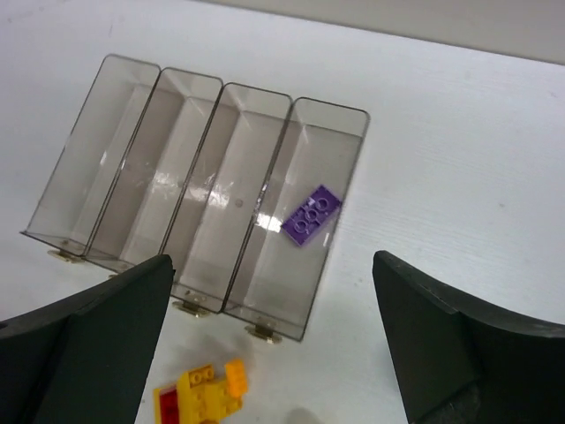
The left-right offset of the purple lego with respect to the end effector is 3.4 centimeters right.
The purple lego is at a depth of 36.5 centimeters.
